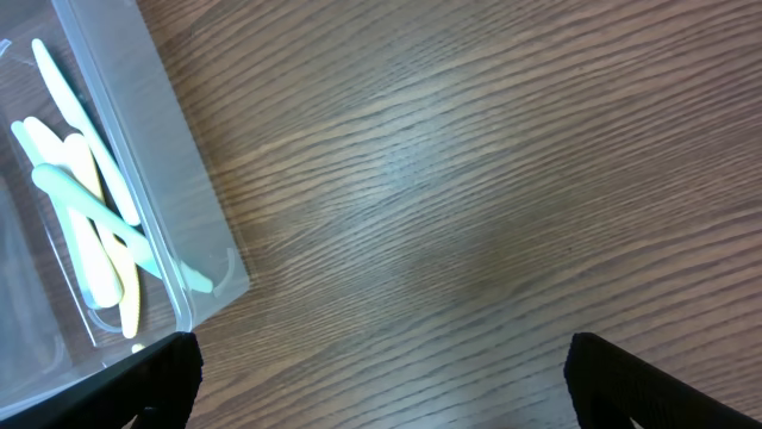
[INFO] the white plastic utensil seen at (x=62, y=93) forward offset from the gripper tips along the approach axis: 10.2 inches.
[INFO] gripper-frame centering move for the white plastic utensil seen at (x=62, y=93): Left by 10.5 inches / up by 1.1 inches.
